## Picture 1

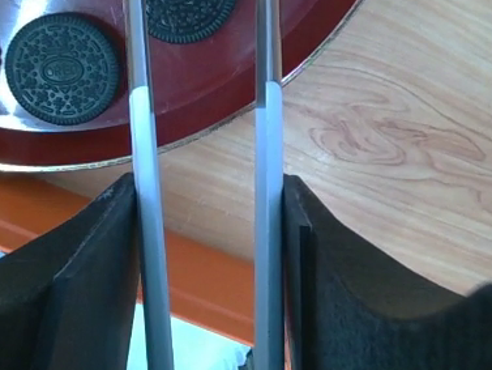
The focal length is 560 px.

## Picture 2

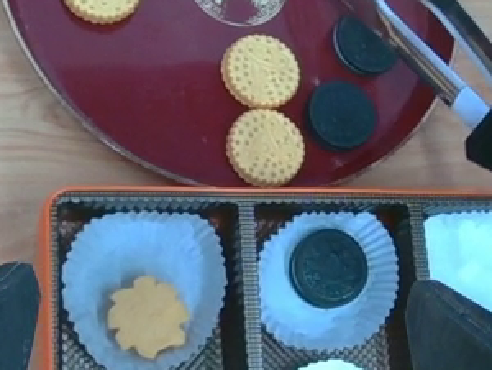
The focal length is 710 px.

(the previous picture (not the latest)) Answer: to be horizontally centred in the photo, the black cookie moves right.
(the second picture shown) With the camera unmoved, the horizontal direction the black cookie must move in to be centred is left.
